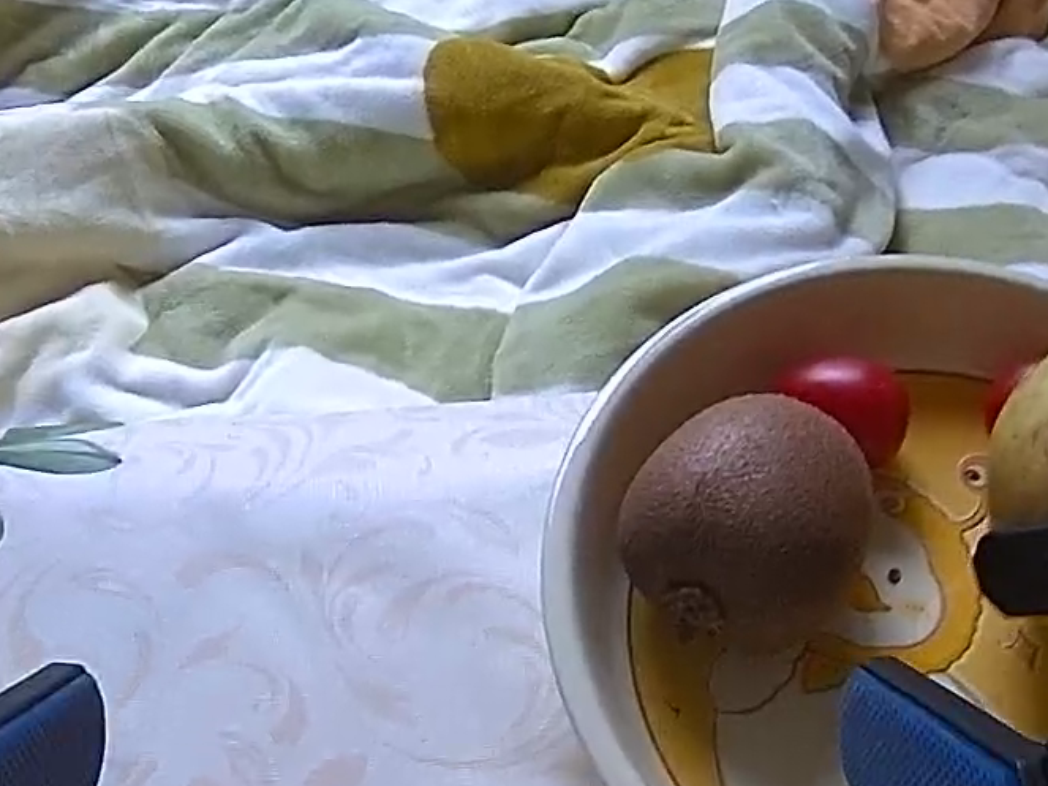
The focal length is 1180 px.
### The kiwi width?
~5.2 cm

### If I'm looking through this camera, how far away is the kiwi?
~24.0 cm

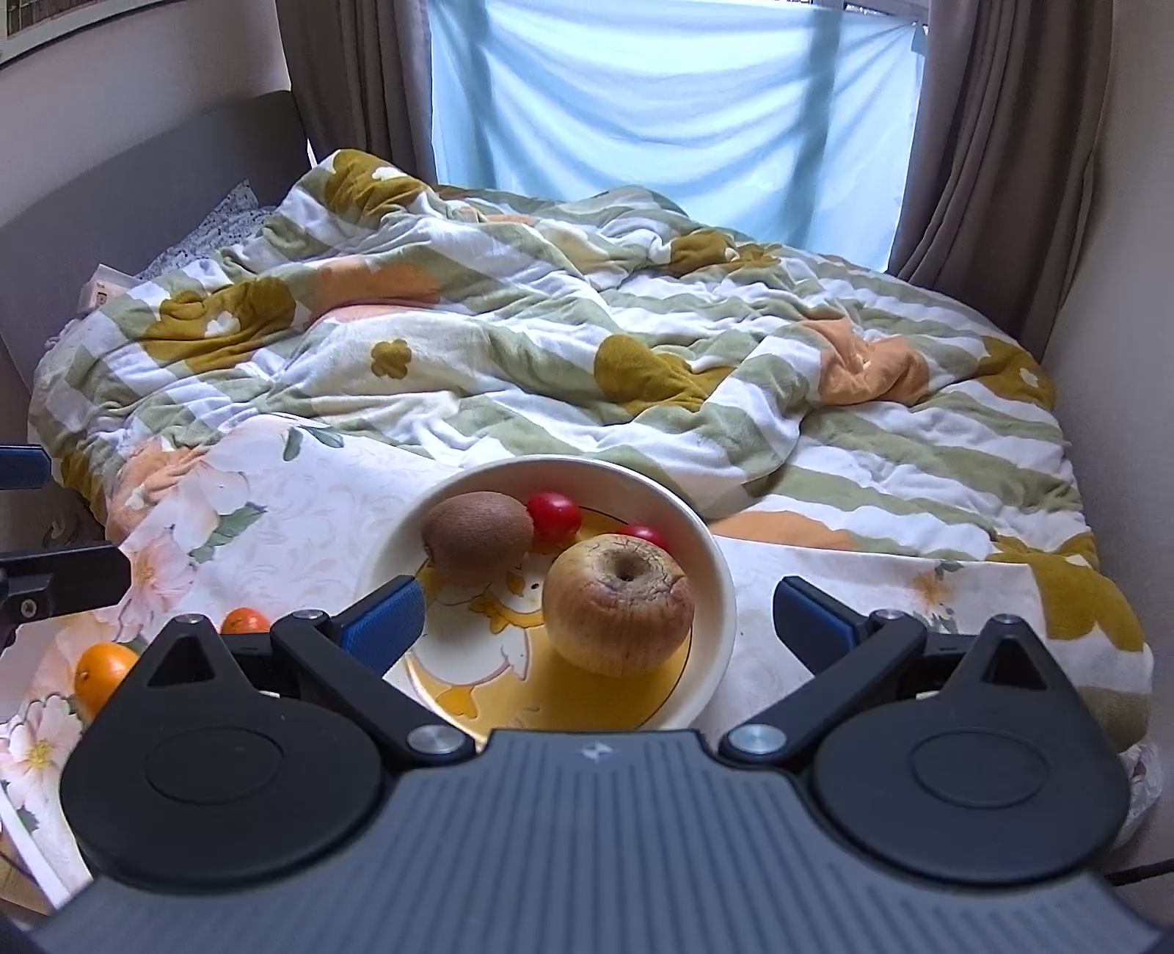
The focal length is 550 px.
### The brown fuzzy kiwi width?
~6.0 cm

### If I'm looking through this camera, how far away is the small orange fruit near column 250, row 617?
~25.6 cm

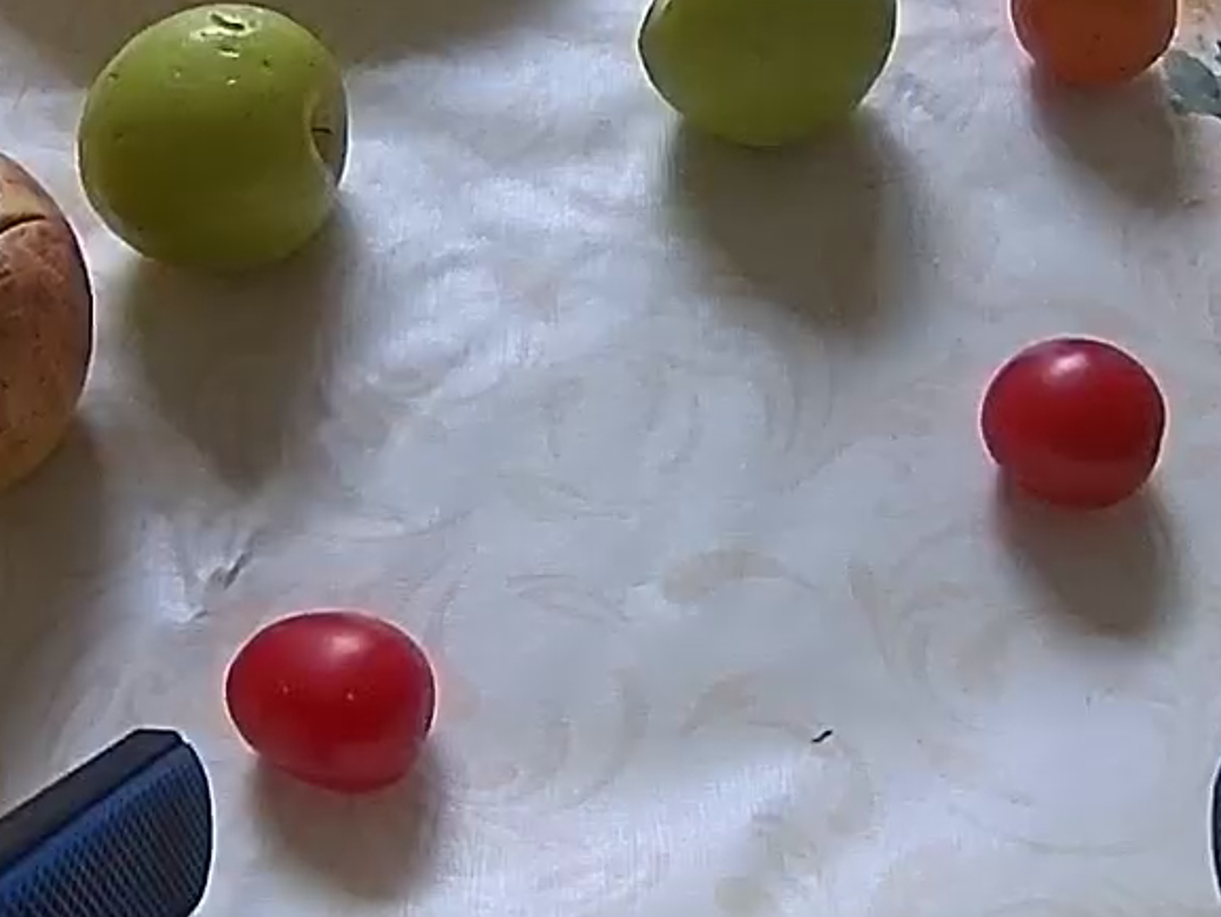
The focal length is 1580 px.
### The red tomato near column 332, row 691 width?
~3.3 cm

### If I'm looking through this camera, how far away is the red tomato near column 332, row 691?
~24.2 cm

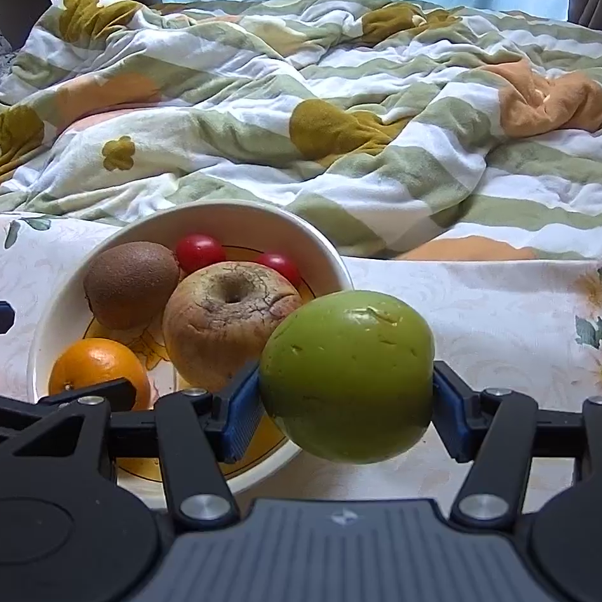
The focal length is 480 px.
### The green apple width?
~4.4 cm

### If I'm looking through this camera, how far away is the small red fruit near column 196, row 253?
~28.4 cm

